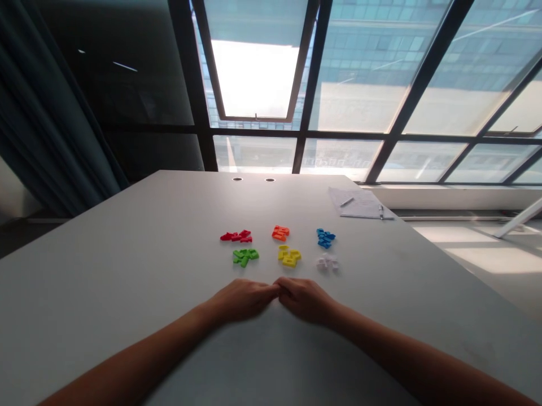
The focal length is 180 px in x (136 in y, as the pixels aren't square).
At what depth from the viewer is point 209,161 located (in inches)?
63.06

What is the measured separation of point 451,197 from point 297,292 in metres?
2.483

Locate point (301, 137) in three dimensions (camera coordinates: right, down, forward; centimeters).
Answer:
(26.3, -75.0, 150.5)

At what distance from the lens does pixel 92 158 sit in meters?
1.322

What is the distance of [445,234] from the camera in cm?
164.4

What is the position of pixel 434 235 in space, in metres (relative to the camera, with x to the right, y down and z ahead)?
(1.486, 0.398, 1.614)

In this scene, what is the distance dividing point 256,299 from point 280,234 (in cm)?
25.7

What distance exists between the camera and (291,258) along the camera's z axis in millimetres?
477

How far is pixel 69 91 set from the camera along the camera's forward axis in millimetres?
1081

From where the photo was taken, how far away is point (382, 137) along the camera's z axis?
1613mm

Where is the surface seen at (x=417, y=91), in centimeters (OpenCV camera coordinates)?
(108.1, -109.8, 130.1)

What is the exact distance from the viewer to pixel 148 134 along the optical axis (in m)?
1.420

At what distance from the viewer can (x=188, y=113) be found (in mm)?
1345

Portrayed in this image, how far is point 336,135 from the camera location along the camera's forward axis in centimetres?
159.3
